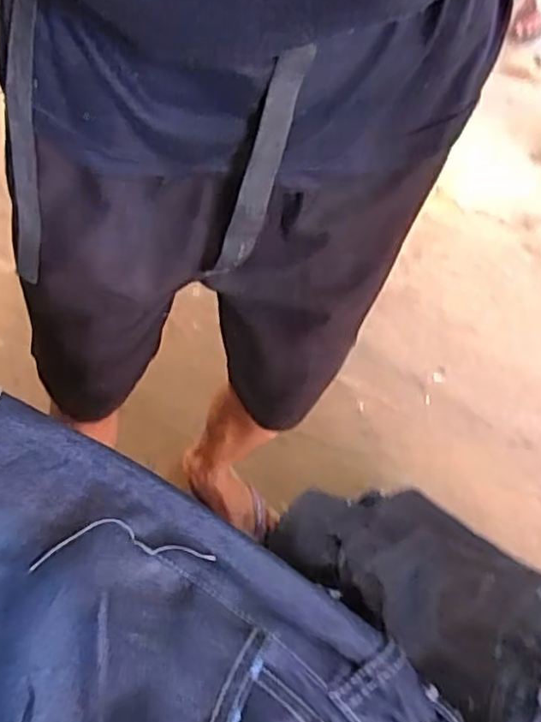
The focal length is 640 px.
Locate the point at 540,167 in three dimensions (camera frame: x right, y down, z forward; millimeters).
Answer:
(678, -495, 2052)

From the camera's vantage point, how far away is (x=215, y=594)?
302 millimetres

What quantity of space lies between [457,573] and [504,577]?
6.3 cm

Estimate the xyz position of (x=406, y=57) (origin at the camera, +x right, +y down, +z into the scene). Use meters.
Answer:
(0.076, -0.189, 0.475)

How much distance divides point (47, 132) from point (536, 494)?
1.25m

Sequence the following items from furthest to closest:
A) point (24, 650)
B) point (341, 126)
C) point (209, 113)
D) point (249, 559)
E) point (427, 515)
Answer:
point (427, 515) > point (341, 126) > point (209, 113) > point (249, 559) > point (24, 650)

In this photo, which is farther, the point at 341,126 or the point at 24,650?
the point at 341,126

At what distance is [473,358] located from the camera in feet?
5.27

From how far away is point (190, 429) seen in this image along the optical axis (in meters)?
1.50

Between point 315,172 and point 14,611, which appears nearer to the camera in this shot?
point 14,611

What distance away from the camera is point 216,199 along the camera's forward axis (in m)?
0.53

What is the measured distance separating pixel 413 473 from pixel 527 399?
36.5 centimetres

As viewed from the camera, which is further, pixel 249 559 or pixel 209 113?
pixel 209 113

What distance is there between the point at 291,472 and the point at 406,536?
256 mm

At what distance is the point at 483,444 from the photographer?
57.98 inches

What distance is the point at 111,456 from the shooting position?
1.067 ft

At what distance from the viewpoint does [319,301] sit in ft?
2.10

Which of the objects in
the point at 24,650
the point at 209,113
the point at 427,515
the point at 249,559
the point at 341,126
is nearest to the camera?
the point at 24,650

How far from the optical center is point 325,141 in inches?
19.73

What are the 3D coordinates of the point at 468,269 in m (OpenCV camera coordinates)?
(0.446, -0.203, 1.781)

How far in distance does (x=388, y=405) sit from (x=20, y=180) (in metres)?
1.08

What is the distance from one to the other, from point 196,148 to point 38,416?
0.784 feet

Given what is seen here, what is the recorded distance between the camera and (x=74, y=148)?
0.47 metres
